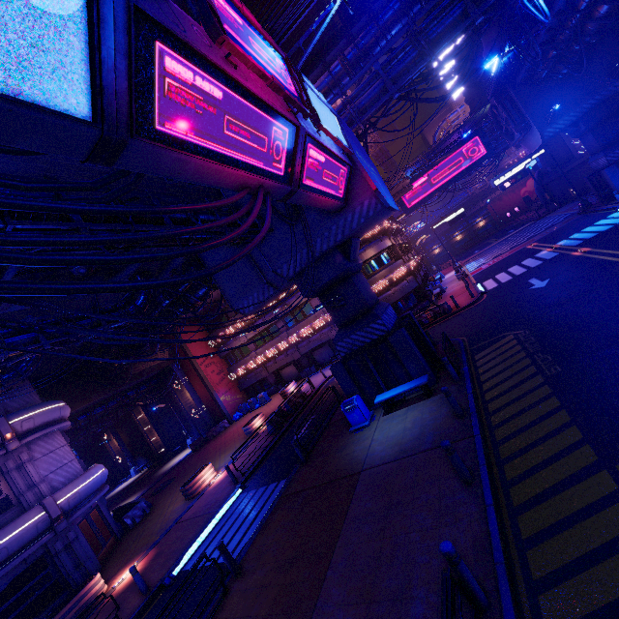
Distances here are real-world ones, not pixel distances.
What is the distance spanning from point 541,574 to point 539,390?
18.2 feet

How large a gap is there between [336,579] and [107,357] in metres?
25.3

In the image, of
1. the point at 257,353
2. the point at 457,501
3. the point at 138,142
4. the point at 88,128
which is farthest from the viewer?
the point at 257,353

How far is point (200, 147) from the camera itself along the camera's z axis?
198 inches

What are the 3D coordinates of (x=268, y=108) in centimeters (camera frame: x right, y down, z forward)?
(-85, -415, 640)

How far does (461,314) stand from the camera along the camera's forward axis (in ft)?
70.5

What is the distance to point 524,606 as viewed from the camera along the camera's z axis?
185 inches

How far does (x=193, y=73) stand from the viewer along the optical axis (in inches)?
179

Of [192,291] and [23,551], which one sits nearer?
[23,551]

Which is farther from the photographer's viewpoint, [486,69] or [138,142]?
[486,69]

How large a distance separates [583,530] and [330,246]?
454 inches

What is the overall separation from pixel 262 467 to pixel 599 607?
1482cm

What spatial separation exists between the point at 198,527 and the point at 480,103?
56685 mm

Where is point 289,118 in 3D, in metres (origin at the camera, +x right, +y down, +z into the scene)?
(-0.45, -4.34, 7.04)

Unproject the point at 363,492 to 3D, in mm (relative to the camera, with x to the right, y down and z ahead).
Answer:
(1606, 5482, 9258)

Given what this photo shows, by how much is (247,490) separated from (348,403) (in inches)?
266

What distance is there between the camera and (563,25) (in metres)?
18.4

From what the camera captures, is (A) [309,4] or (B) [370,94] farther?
(B) [370,94]

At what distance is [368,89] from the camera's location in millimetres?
20094

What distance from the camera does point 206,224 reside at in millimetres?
4949

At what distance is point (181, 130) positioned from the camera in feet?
15.1

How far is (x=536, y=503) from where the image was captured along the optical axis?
608 centimetres

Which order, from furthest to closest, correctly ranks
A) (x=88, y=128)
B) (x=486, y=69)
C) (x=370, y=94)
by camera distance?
(x=486, y=69), (x=370, y=94), (x=88, y=128)
